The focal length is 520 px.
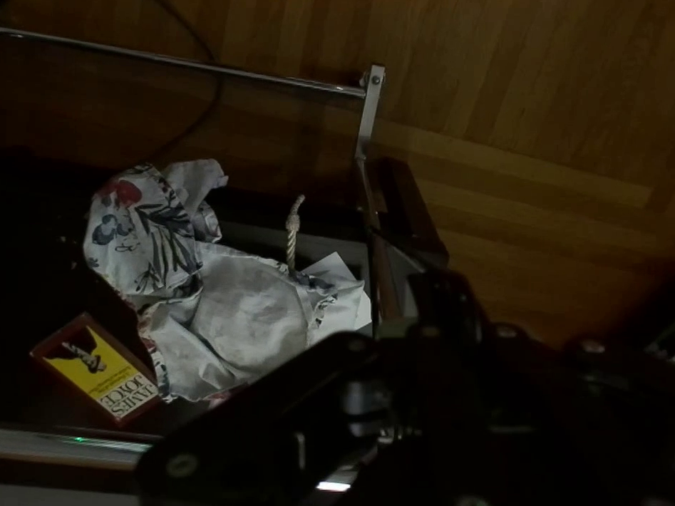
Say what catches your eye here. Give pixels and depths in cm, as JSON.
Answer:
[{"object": "yellow book", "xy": [112, 378], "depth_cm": 80.6}]

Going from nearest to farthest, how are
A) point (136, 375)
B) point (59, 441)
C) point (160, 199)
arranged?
point (59, 441)
point (160, 199)
point (136, 375)

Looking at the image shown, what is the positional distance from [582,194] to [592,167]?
0.211 feet

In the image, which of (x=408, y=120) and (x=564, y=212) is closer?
(x=408, y=120)

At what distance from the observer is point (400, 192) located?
945 mm

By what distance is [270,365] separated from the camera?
2.426ft

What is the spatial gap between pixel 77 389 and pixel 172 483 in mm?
845

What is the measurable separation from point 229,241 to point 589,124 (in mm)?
857

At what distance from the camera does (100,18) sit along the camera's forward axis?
39.67 inches

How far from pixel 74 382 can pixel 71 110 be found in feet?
1.89

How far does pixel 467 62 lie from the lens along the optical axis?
3.511ft

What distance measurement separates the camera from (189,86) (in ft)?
3.49

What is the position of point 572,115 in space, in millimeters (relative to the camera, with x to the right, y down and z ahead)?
(508, -298, 1129)

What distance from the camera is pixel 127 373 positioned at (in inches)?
31.58

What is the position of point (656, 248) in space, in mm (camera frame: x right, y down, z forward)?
(789, -11, 1292)

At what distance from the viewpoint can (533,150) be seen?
116.0 cm

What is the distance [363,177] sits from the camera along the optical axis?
937 mm

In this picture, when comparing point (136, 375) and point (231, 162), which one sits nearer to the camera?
point (136, 375)
